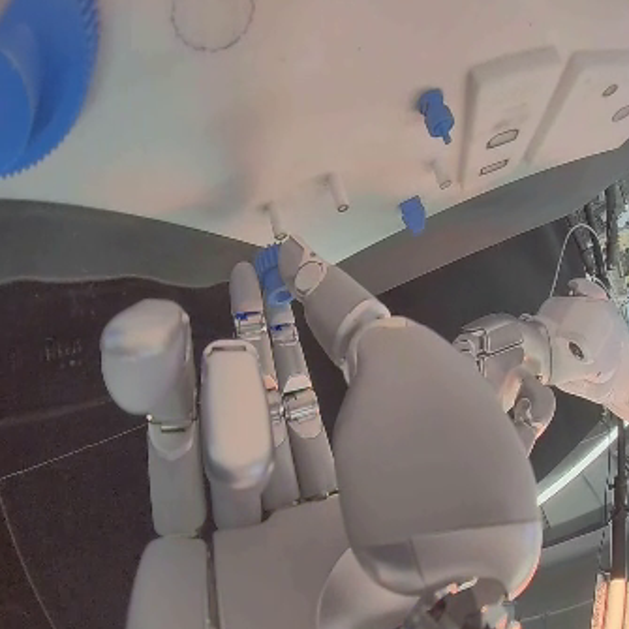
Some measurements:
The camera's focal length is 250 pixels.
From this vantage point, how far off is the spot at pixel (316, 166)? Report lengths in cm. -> The depth is 13.7 cm.
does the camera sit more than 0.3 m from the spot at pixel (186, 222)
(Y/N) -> N
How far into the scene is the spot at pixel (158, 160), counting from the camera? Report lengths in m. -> About 0.091 m.
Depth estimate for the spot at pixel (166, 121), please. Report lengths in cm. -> Maybe 7.7 cm.
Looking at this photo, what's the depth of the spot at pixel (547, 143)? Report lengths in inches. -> The spot at pixel (547, 143) sits about 5.1 in away.
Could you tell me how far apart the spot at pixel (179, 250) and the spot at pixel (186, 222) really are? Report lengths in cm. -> Best guess: 3.2 cm.
